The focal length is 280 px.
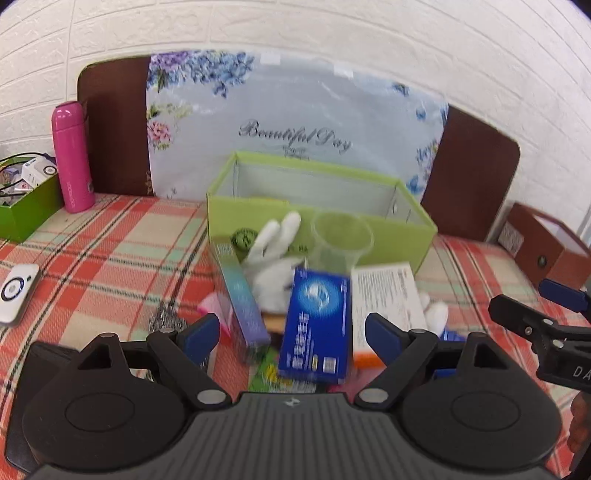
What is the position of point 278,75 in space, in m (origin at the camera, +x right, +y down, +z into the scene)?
(-0.019, -0.249, 0.335)

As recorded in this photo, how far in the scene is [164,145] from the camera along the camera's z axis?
388mm

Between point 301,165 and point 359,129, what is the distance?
10.7 cm

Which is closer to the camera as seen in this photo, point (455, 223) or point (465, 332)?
point (465, 332)

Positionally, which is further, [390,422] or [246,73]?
[246,73]

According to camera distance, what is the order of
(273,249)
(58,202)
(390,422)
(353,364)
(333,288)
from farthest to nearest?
(58,202)
(273,249)
(333,288)
(353,364)
(390,422)

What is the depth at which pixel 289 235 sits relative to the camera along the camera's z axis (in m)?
0.291

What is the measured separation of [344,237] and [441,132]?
0.895ft

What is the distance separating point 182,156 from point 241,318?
307 mm

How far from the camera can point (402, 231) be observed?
302mm

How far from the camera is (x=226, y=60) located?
318 mm

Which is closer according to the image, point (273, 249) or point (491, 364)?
point (491, 364)

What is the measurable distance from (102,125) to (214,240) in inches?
12.91

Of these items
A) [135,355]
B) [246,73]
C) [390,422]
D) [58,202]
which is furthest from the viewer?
[58,202]

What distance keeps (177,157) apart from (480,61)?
1.816 feet

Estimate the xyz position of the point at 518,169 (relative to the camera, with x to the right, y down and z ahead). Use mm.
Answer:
(489, -173, 420)

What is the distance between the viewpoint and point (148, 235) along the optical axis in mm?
351

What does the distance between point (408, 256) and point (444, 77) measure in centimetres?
31.4

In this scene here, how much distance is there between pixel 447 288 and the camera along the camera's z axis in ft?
1.184

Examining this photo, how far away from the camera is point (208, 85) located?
337 millimetres

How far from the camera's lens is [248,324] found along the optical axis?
0.220 m

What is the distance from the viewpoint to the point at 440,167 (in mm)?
416

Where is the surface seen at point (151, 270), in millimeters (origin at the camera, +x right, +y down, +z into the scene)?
(-169, 24, 301)
